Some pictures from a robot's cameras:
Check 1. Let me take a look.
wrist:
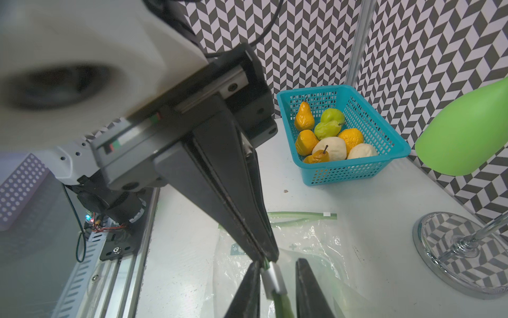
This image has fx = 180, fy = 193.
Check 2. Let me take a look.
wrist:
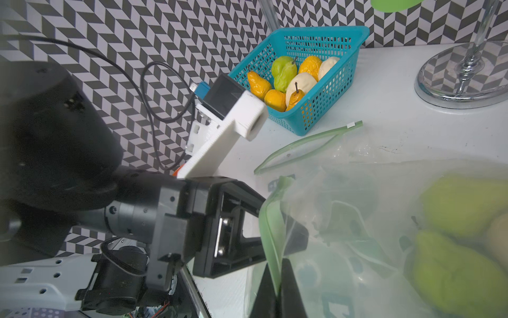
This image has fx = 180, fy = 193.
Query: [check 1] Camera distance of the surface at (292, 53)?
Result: 607mm
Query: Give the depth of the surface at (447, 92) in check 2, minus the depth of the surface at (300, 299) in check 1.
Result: 235mm
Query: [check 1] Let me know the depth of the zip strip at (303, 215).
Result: 410mm
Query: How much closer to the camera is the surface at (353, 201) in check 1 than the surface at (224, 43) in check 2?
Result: 126mm
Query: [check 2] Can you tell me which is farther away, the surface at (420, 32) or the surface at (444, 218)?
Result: the surface at (420, 32)
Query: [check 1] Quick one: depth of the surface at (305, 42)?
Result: 594mm
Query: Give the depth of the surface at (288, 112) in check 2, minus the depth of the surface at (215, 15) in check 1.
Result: -152mm
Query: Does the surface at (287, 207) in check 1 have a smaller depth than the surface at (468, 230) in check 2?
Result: no
